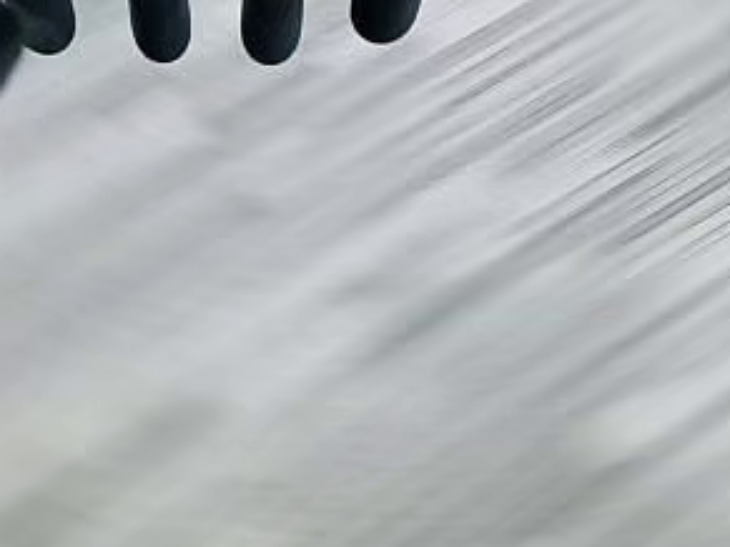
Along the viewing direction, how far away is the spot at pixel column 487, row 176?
73.2 cm
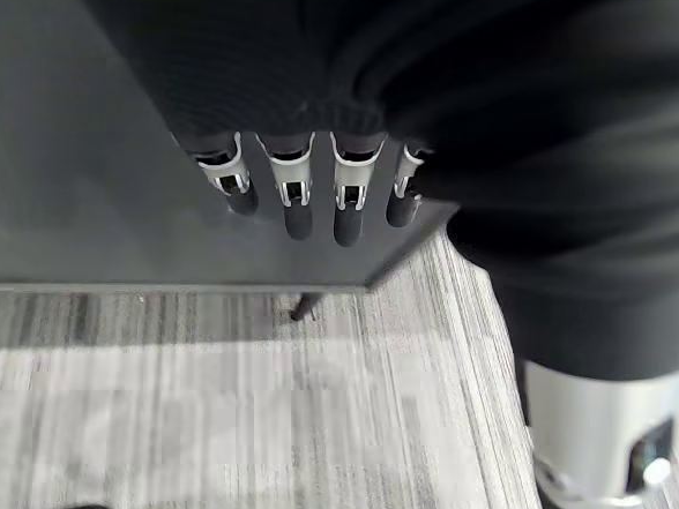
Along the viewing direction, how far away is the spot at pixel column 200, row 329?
61.1 cm
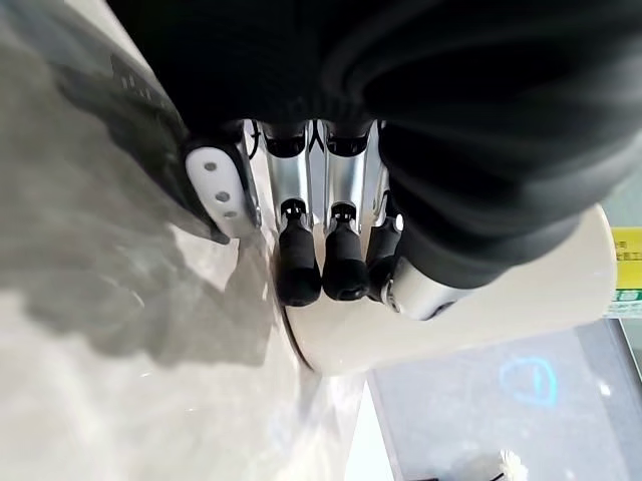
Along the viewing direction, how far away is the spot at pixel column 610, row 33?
3.5 cm
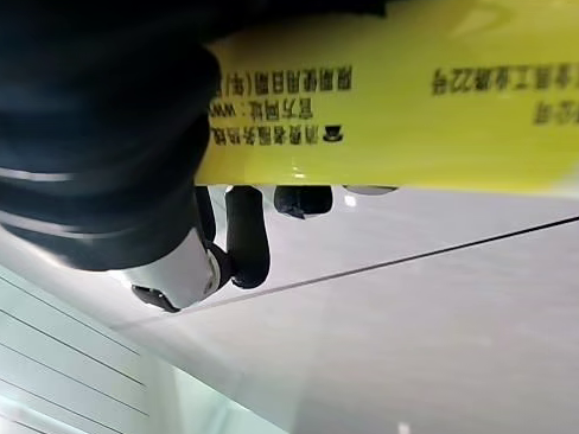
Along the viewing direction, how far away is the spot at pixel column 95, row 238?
7.0 cm
